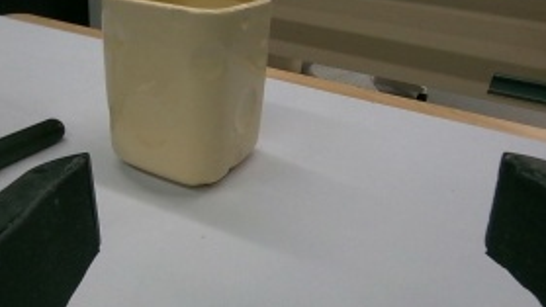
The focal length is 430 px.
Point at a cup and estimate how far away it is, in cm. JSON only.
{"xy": [184, 79], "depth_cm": 22.5}
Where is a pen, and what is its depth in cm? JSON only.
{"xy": [2, 147], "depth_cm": 26.3}
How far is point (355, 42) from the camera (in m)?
1.420
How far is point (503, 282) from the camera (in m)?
0.216
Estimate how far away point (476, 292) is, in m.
0.209
